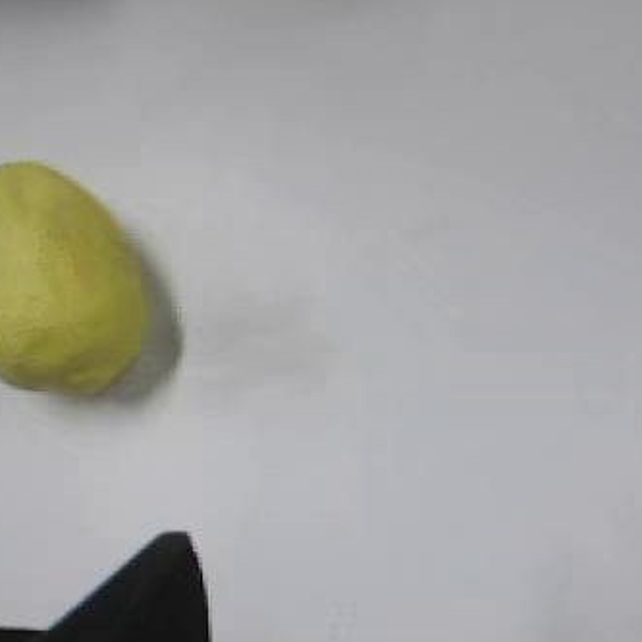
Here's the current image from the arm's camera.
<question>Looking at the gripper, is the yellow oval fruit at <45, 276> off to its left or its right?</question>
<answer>Left</answer>
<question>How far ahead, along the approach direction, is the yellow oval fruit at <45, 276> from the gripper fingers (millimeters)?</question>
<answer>Around 210 mm</answer>
